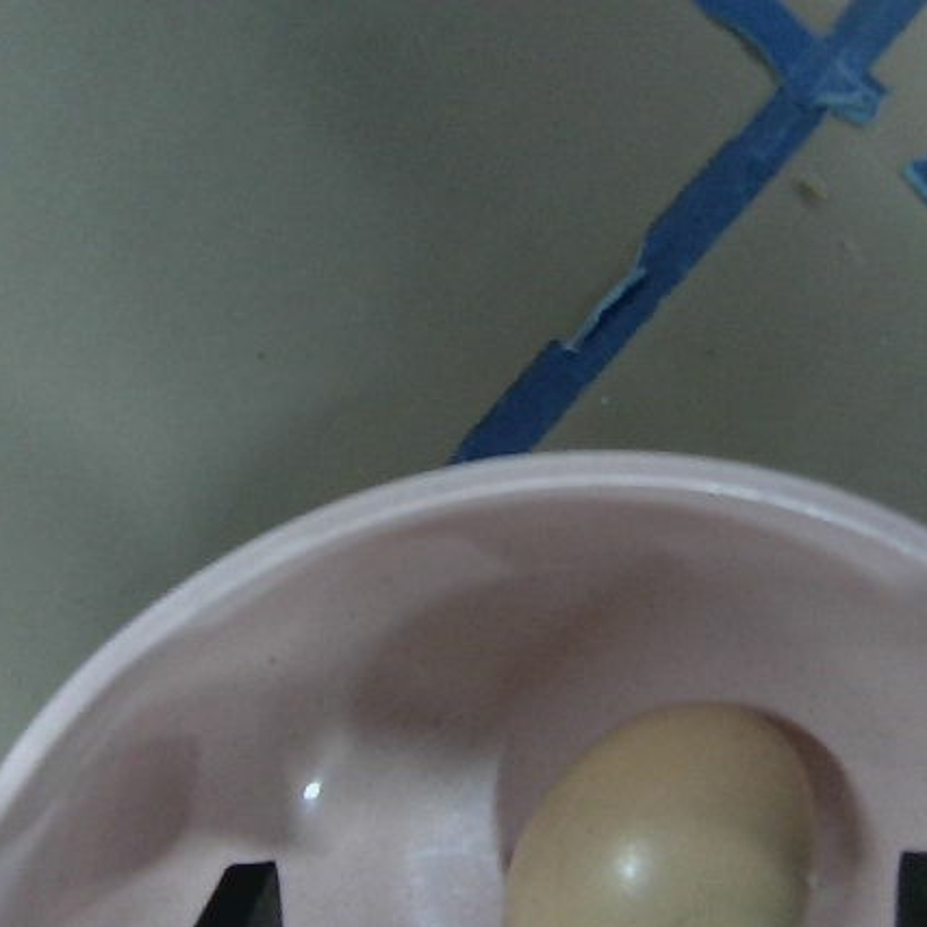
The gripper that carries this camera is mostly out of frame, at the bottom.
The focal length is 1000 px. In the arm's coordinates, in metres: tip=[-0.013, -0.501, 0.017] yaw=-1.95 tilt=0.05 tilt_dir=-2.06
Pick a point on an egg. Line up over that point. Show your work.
Egg: pixel (661, 873)
Where the gripper would land: (580, 884)
Offset right in the image: about 0.011 m
Offset up in the image: about 0.008 m
Image right, in the arm's axes = (cos(yaw), sin(yaw)) = (cos(-1.95), sin(-1.95)) = (-0.370, -0.929)
Image up, in the arm's axes = (-sin(yaw), cos(yaw)) = (0.929, -0.370)
Move = offset right * image right + offset up * image up = 0.011 * (-0.370, -0.929) + 0.008 * (0.929, -0.370) = (0.003, -0.013) m
New position = tip + move = (-0.013, -0.501) + (0.003, -0.013) = (-0.010, -0.514) m
Length of the move = sqrt(0.003^2 + (-0.013)^2) = 0.013 m
Lined up already (within 0.02 m)? 0.013 < 0.02, so yes
